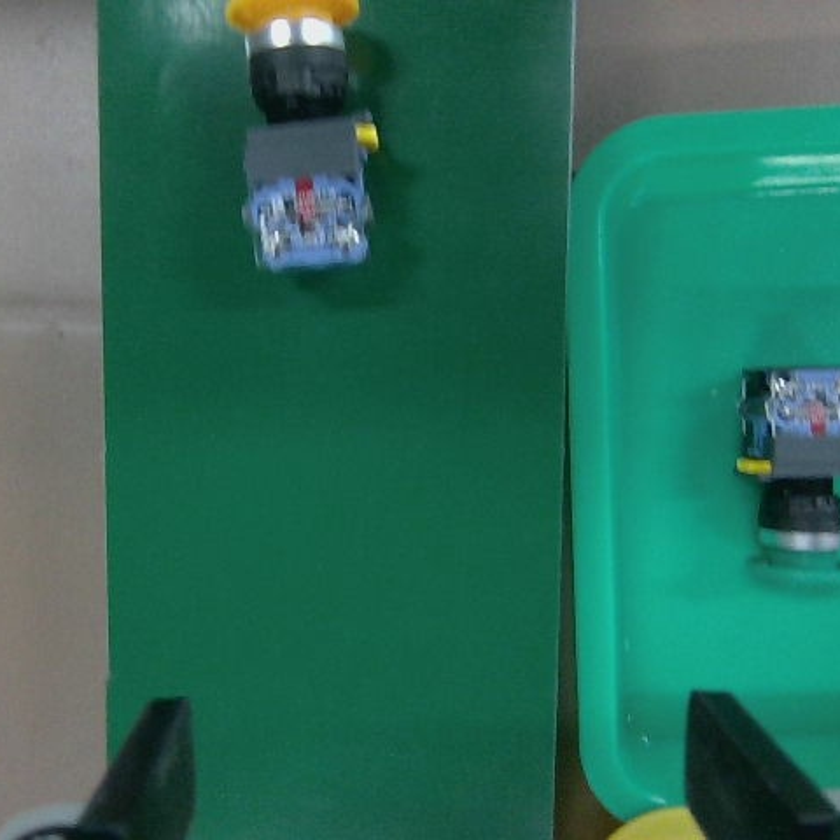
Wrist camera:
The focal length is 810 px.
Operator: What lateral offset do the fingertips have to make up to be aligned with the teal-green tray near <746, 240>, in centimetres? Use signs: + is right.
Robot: 13.1
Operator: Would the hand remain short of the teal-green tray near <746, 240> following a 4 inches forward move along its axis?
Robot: Yep
